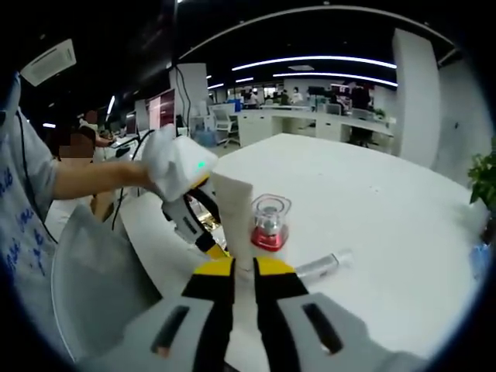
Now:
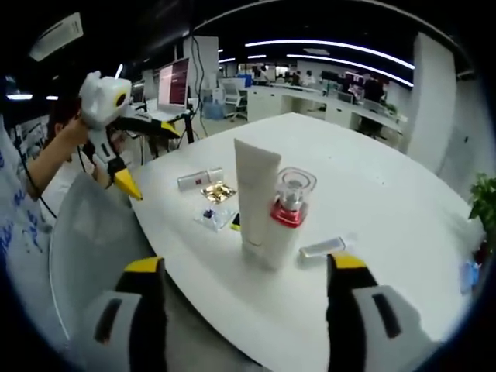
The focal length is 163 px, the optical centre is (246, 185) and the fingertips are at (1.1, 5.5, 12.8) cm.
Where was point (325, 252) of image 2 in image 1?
[317, 270]
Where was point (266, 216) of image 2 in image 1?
[249, 243]
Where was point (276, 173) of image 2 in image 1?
[250, 202]
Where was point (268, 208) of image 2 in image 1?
[249, 236]
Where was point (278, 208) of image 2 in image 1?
[258, 234]
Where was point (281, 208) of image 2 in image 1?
[261, 235]
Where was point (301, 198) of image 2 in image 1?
[279, 222]
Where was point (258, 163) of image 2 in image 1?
[233, 194]
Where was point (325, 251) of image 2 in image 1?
[317, 269]
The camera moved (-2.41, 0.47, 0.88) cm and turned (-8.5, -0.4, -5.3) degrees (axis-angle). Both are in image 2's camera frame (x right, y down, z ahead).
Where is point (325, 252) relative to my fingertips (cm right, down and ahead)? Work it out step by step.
In image 1: (317, 270)
Lens distortion: too large to triangulate
Estimated depth ≈ 22.7 cm
Right of the camera ≈ 13.0 cm
Down from the camera ≈ 11.0 cm
Offset = (right, down, depth) − fingertips = (13.0, 11.0, 22.7) − (1.1, 5.5, 12.8) = (11.9, 5.5, 9.9) cm
If I closed now, would that point be between the fingertips? no
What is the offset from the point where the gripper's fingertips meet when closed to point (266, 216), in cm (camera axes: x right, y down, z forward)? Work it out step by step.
In image 1: (249, 243)
Lens distortion: small
Corrected for the turn = (249, 243) rotated by (8.5, 0.4, 5.3) degrees = (246, 217)
Shift in x = 246 − 266 = -20 px
Pixels from centre = 246 − 246 = 0 px
Depth = (focal length × move right − pixels from centre × move ahead) / shift = (163 × (-2.41) − 0 × 0.88) / (-20) = (-392.83 − 0) / (-20) = -392.83 / (-20) = 19.6 cm
Right of the camera = (x − centre x) × depth / focal length = (266 − 246) × 19.6 / 163 = 2.4 cm
Down from the camera = (y − centre y) × depth / focal length = (216 − 185) × 19.6 / 163 = 3.7 cm
Offset = (right, down, depth) − fingertips = (2.4, 3.7, 19.6) − (1.1, 5.5, 12.8) = (1.3, -1.8, 6.8) cm
If I closed now, would that point be between the fingertips? no
